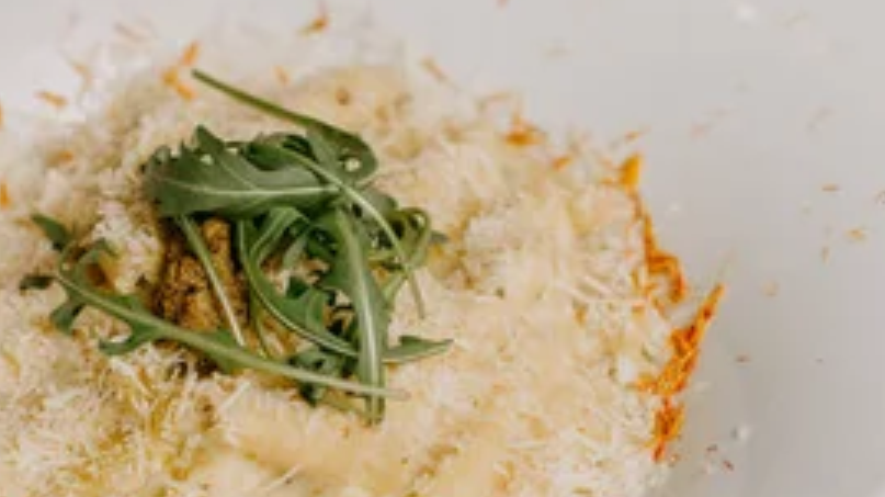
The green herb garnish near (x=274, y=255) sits 650 mm from the camera.
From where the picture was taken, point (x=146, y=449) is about 637 mm away.
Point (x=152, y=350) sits 649 mm from the camera.
